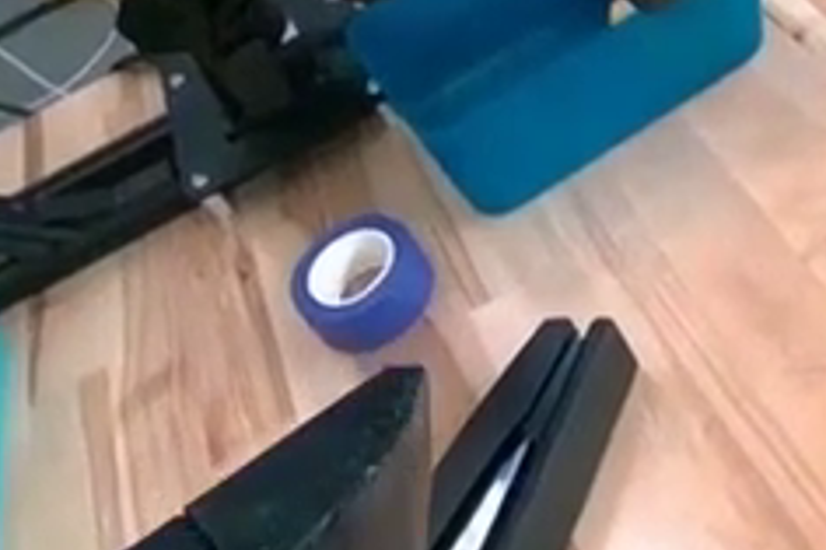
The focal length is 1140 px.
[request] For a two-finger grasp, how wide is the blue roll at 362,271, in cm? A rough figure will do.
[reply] 6 cm.
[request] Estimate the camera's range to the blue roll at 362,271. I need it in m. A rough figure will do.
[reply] 0.53 m.
